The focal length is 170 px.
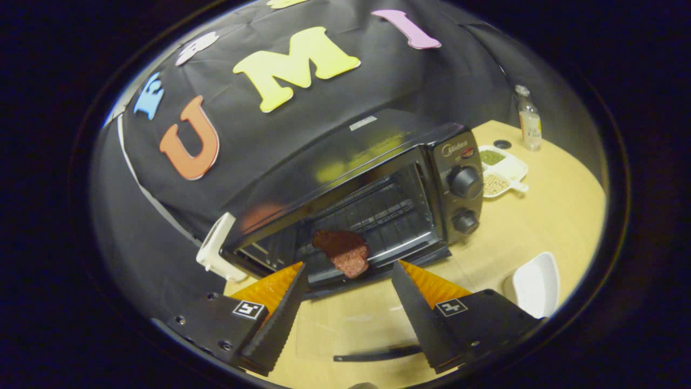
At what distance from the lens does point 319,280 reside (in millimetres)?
242

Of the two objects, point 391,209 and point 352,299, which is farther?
point 391,209

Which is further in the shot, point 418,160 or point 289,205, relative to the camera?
point 289,205

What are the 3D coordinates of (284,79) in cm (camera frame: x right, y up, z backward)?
(-20.4, 41.6, -38.1)

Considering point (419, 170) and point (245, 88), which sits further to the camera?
point (245, 88)

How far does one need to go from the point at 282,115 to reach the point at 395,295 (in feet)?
1.887

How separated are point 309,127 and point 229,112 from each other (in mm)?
293

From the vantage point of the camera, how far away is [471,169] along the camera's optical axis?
0.430ft

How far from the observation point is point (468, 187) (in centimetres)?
13.5

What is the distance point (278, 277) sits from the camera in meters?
0.112

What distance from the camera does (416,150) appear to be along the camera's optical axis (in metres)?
0.128

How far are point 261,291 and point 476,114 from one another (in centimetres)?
85.8

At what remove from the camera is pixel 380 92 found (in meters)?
0.441

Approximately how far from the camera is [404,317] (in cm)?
16.8

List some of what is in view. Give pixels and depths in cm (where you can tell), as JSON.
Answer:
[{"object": "clear bottle", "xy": [529, 119]}, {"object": "black toaster oven", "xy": [453, 161], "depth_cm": 13.1}, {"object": "white box", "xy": [216, 250]}, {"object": "white divided dish", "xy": [505, 169]}, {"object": "small black cap", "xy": [502, 144]}]

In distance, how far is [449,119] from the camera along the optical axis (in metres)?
0.508

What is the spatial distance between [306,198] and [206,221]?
27.41 inches

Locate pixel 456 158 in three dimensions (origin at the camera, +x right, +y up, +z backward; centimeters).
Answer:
(9.4, 3.9, -12.9)
